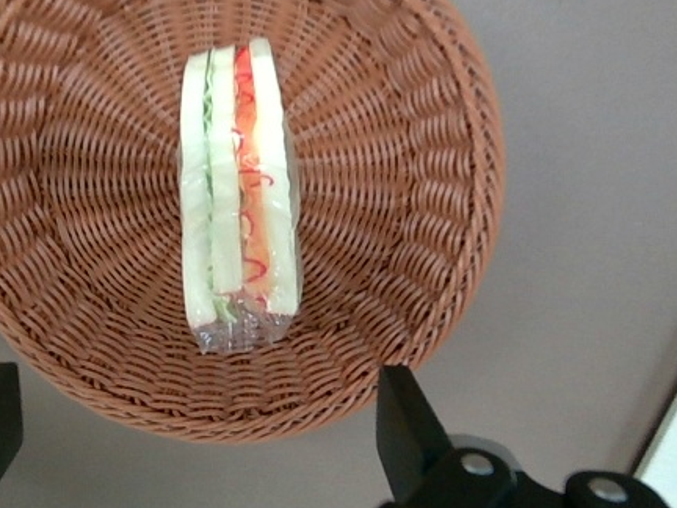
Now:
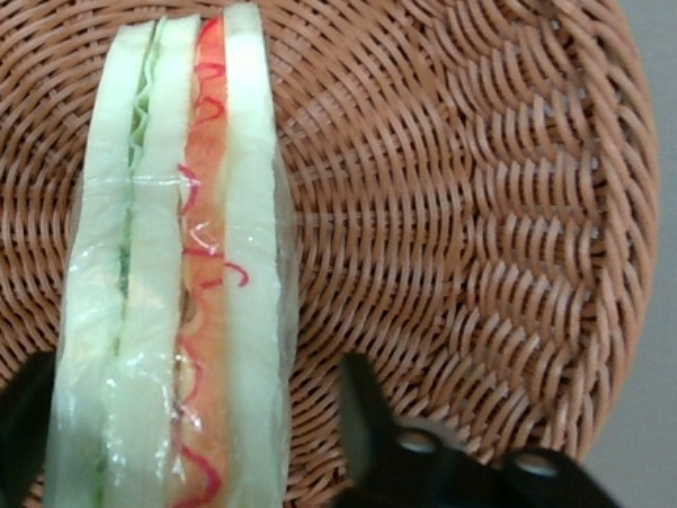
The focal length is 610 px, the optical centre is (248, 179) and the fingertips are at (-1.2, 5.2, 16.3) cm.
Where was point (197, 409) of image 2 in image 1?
[253, 239]
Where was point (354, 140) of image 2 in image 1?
[331, 112]
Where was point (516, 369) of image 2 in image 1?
[438, 242]
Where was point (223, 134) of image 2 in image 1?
[254, 111]
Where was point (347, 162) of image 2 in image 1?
[328, 126]
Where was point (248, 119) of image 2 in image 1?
[267, 103]
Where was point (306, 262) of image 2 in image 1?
[308, 190]
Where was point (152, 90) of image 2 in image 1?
[212, 90]
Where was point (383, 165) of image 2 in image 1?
[350, 127]
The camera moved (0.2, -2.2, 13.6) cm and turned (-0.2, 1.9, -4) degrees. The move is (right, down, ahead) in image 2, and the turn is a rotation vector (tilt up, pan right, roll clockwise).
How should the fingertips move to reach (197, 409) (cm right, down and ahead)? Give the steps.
In image 1: (253, 239)
Lens distortion: small
Corrected for the turn = (253, 239) rotated by (0.2, -1.9, 4) degrees = (229, 236)
Disparity in y = 236 - 409 = -173 px
Pixels from centre = 236 - 179 = 57 px
Depth = (focal length * move down - pixels from centre * move ahead) / disparity = (610 * (-2.2) - 57 * 13.6) / (-173) = (-1342 - 775.2) / (-173) = -2117.2 / (-173) = 12.2 cm
Right of the camera = (x - centre x) * depth / focal length = (197 - 248) * 12.2 / 610 = -1.0 cm
Down from the camera = (y - centre y) * depth / focal length = (409 - 179) * 12.2 / 610 = 4.6 cm
Offset = (right, down, depth) - fingertips = (-1.0, 4.6, 12.2) - (-1.2, 5.2, 16.3) = (0.2, -0.6, -4.1) cm
Between the fingers? maybe
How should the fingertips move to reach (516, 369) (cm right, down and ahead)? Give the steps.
In image 1: (438, 242)
Lens distortion: small
Corrected for the turn = (438, 242) rotated by (0.2, -1.9, 4) degrees = (411, 252)
Disparity in y = 252 - 369 = -117 px
Pixels from centre = 252 - 179 = 73 px
Depth = (focal length * move down - pixels from centre * move ahead) / disparity = (610 * (-2.2) - 73 * 13.6) / (-117) = (-1342 - 992.8) / (-117) = -2334.8 / (-117) = 20.0 cm
Right of the camera = (x - centre x) * depth / focal length = (516 - 248) * 20.0 / 610 = 8.8 cm
Down from the camera = (y - centre y) * depth / focal length = (369 - 179) * 20.0 / 610 = 6.2 cm
Offset = (right, down, depth) - fingertips = (8.8, 6.2, 20.0) - (-1.2, 5.2, 16.3) = (10.0, 1.0, 3.7) cm
Between the fingers? no
